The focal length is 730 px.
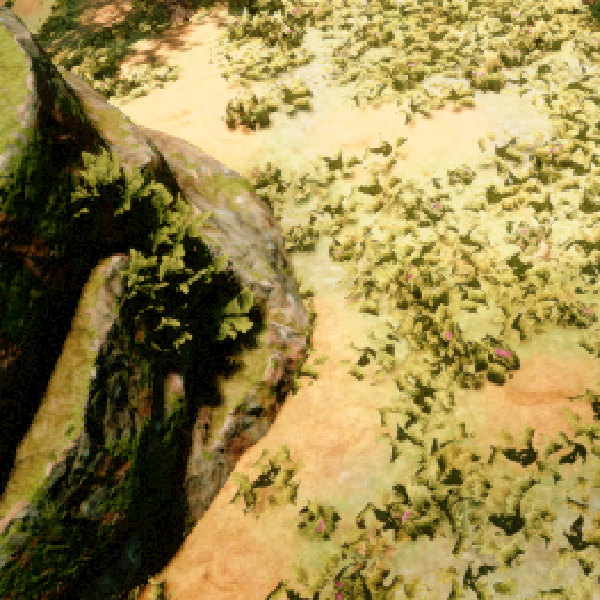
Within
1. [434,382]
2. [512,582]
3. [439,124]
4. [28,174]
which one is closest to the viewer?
[28,174]

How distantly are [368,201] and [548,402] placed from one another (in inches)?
167

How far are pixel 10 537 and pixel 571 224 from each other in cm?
762

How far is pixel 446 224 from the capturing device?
10.3m

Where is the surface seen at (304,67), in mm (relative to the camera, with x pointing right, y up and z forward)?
(134, 4132, 12574)

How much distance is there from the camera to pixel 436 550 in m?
7.42

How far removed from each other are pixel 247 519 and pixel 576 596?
3.49 m

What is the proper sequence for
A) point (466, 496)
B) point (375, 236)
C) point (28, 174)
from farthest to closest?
point (375, 236) → point (466, 496) → point (28, 174)

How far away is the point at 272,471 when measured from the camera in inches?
338

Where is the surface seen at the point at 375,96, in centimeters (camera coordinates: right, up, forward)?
(130, 340, 1178)

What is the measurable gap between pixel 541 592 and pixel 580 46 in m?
9.47

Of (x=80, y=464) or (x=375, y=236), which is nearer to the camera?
(x=80, y=464)

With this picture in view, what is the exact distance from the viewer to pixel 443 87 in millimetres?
11819

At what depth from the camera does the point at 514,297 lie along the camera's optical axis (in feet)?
30.2

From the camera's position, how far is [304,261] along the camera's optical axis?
1045 centimetres

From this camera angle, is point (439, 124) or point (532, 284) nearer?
point (532, 284)

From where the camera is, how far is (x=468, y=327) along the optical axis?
9151 millimetres

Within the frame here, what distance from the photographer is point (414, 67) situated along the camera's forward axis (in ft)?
39.2

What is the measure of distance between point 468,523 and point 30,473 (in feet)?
13.5

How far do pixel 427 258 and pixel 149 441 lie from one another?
4.43 meters

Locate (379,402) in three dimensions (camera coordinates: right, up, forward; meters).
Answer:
(1.00, -1.18, 8.80)

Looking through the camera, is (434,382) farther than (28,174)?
Yes

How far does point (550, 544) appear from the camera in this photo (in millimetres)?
7066
